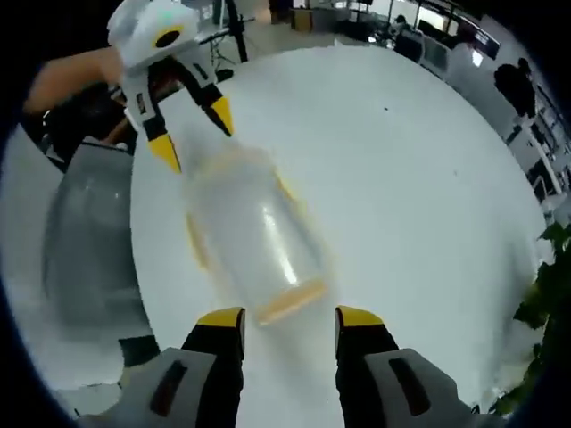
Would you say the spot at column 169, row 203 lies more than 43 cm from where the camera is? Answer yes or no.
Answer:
No.
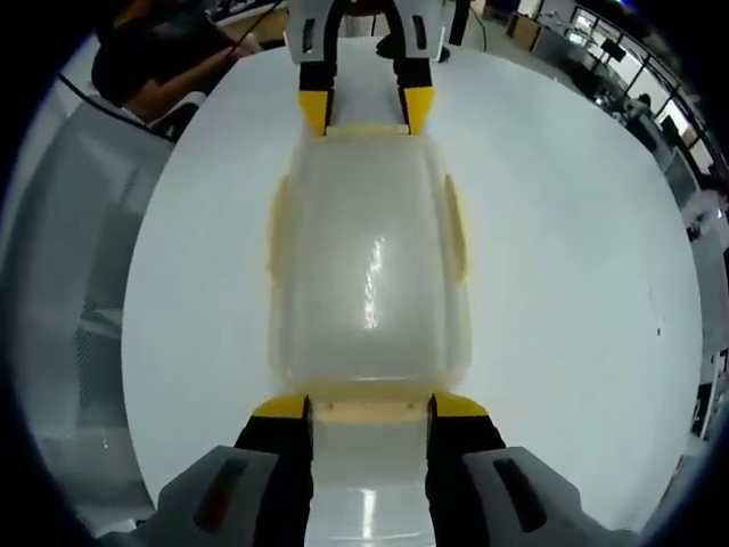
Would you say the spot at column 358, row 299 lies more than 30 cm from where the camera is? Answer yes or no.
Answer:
No.
